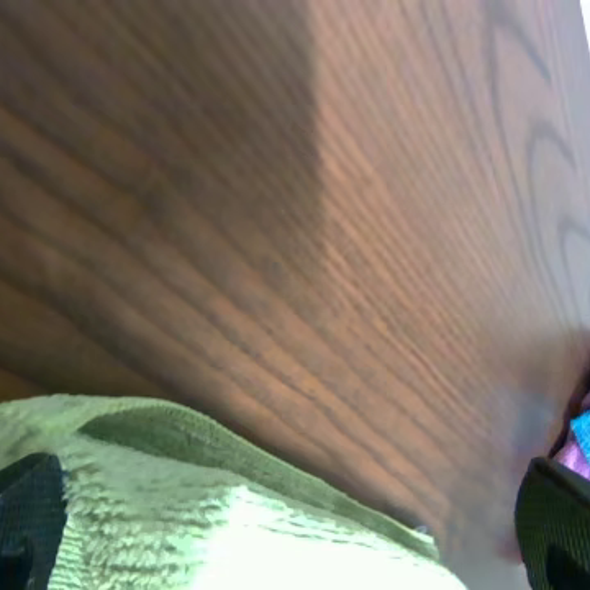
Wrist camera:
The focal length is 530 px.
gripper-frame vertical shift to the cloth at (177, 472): down: 2.5 centimeters
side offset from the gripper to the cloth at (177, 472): left: 2.6 centimeters
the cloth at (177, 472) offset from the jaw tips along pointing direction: 2.8 centimeters
